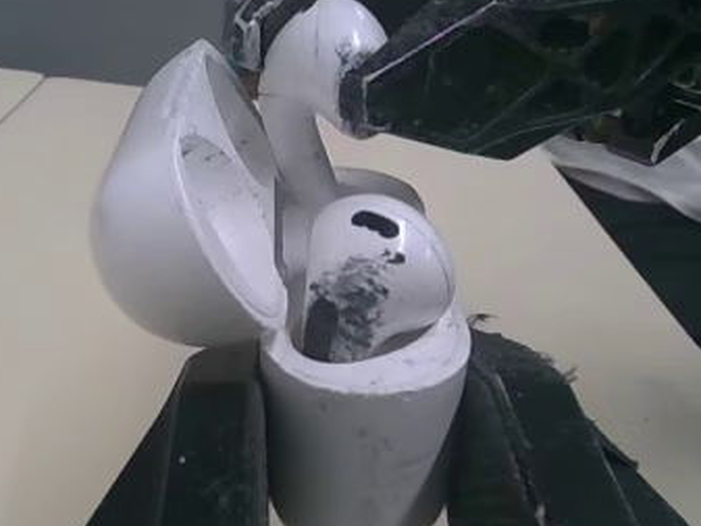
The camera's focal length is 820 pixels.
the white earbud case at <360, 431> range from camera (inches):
2.9
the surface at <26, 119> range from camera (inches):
21.3
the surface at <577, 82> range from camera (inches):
4.1
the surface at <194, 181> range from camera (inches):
3.1
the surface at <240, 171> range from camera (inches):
3.4
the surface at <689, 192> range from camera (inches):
42.9
